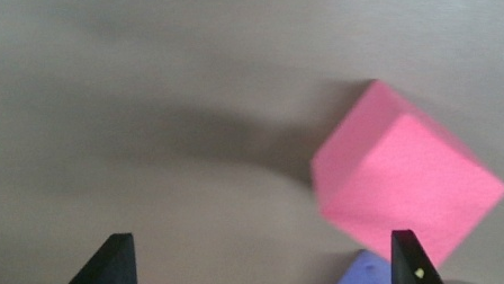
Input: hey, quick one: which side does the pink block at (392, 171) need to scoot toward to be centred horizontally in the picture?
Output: left
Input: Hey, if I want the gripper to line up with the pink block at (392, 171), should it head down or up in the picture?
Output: up
